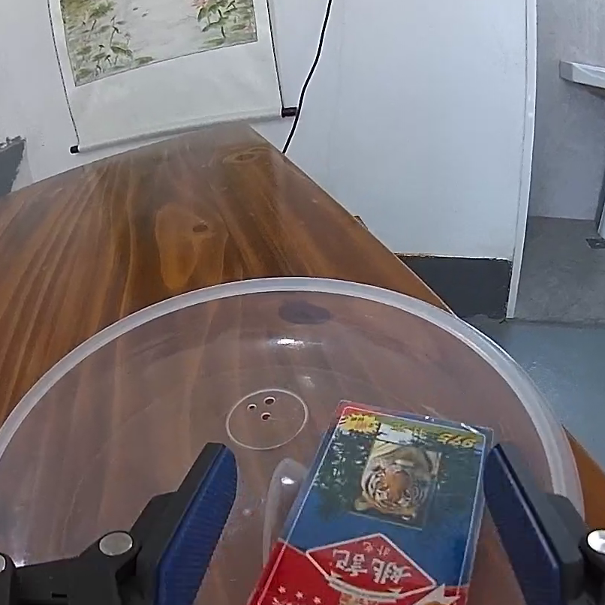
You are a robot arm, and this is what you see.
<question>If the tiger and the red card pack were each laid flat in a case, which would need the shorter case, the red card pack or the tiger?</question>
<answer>The tiger.</answer>
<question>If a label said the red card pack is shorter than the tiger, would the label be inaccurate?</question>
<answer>Yes.</answer>
